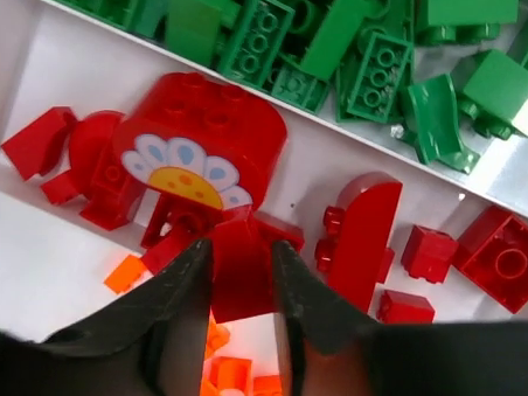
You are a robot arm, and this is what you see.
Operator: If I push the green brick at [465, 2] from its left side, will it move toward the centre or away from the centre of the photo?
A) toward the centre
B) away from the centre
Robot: B
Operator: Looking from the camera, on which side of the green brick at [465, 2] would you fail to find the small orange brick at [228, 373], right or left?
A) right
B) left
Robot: A
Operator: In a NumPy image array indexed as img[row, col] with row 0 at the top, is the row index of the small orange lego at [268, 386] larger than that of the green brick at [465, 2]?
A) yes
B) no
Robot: A
